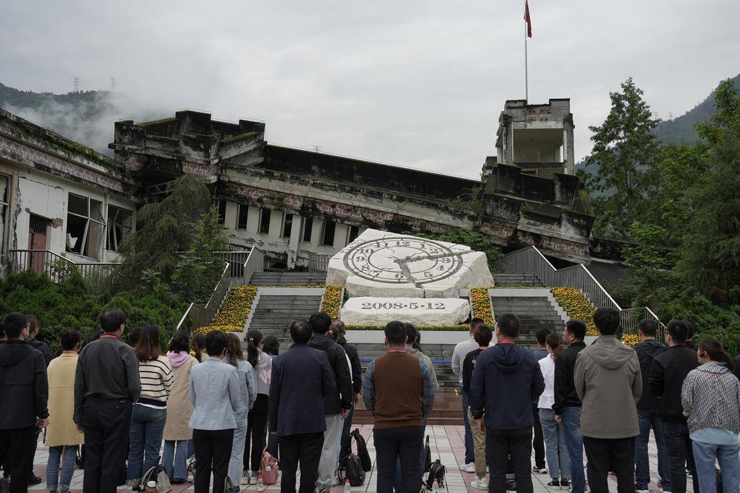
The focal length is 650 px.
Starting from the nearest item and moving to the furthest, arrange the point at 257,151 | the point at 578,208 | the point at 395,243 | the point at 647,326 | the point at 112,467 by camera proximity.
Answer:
the point at 112,467
the point at 647,326
the point at 395,243
the point at 578,208
the point at 257,151

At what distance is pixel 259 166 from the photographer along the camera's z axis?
2774 cm

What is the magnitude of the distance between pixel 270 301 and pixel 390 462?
12.9m

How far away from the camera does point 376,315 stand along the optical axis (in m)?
15.5

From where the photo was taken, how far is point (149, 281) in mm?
16960

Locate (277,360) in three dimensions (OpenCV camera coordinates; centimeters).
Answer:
(-79, 97, 556)

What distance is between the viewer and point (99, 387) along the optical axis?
538 centimetres

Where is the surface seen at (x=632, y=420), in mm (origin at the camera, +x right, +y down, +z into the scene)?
(2104, 1393, 5230)

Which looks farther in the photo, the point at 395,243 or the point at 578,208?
the point at 578,208

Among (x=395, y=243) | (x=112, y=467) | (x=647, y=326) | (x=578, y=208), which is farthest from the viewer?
(x=578, y=208)

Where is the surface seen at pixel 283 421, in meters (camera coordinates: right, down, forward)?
(-0.70, 1.42, 5.31)

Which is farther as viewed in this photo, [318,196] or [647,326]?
[318,196]

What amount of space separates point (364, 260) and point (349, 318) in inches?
134

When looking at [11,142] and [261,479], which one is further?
[11,142]

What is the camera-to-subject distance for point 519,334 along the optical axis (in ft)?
51.2

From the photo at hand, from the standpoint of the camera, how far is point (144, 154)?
23.8 metres

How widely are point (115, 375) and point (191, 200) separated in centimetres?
1412

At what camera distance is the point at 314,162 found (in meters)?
27.8

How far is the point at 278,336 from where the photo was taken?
1564 centimetres

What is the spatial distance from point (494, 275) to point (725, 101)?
12.0 meters

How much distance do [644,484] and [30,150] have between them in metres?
17.6

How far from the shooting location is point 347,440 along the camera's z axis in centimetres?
695

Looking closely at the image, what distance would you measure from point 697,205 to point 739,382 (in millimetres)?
13392
